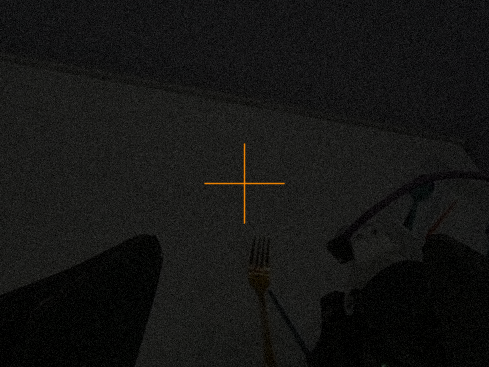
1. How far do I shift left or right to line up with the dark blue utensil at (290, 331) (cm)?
Left by 1.4 centimetres.
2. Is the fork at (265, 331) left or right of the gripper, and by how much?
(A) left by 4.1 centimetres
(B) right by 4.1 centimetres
(A) left by 4.1 centimetres
